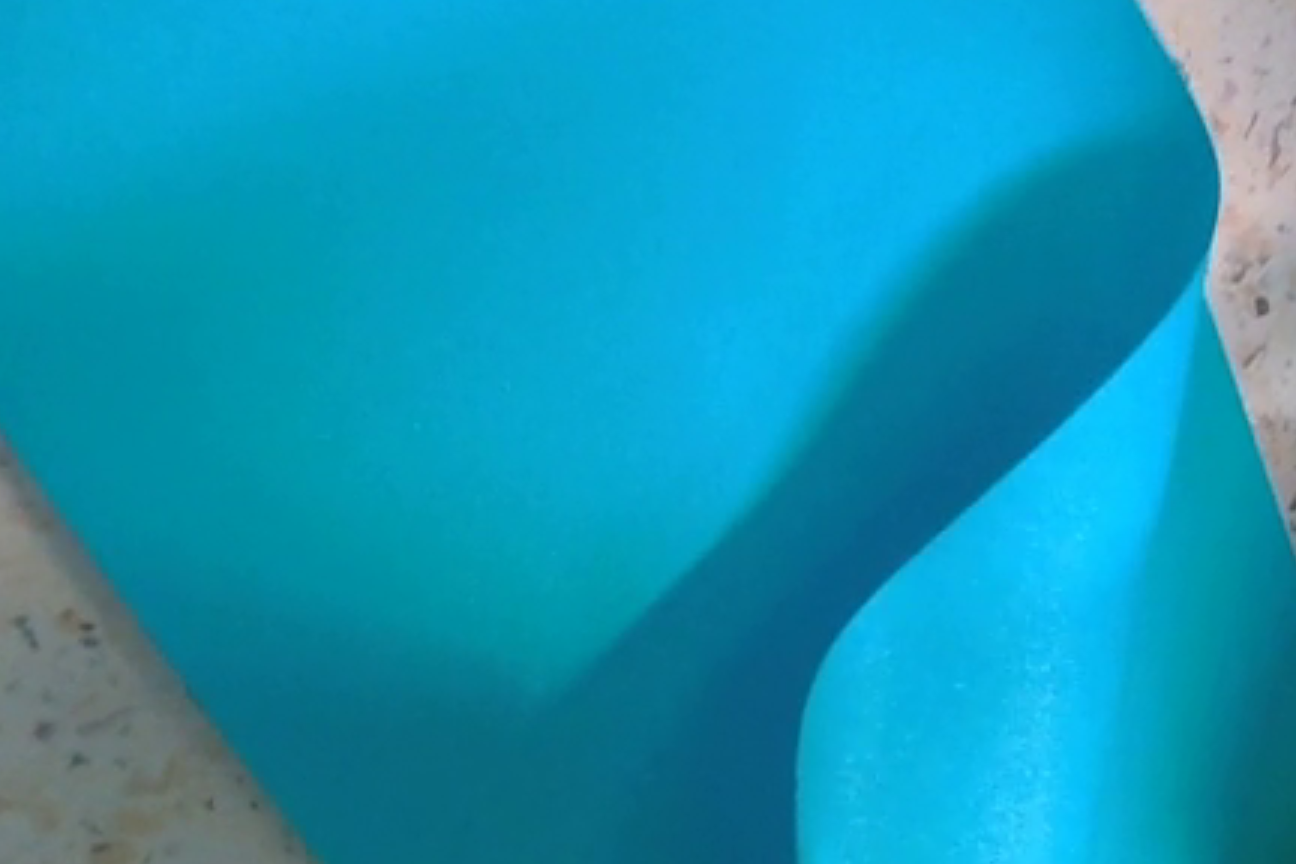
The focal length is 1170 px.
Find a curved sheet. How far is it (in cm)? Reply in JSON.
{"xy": [502, 268], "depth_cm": 9.0}
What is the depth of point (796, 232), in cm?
10.0
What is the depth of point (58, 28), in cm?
7.5
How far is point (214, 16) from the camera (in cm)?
7.9
